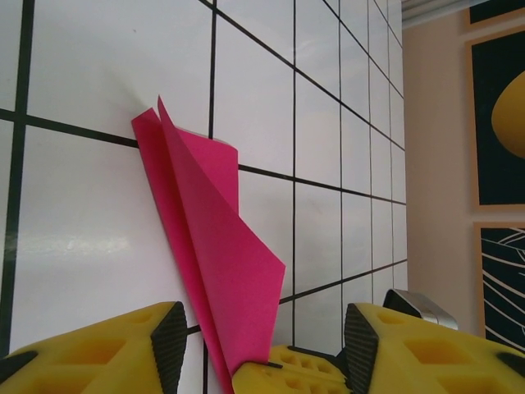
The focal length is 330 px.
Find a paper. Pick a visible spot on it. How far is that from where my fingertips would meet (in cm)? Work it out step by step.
Where the fingertips would meet: at (265, 317), depth: about 9.4 cm
Paper: at (232, 275), depth: about 16.0 cm
Forward = object depth - fingertip depth = 16.0 - 9.4 = 6.6 cm
Right of the fingertips: about -1.5 cm
Down from the fingertips: about 0.3 cm
Total distance = sqrt(forward^2 + right^2 + down^2) = sqrt(6.6^2 + (-1.5)^2 + 0.3^2) = 6.8 cm
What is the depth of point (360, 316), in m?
0.080
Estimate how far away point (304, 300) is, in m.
0.288
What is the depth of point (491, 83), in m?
0.590
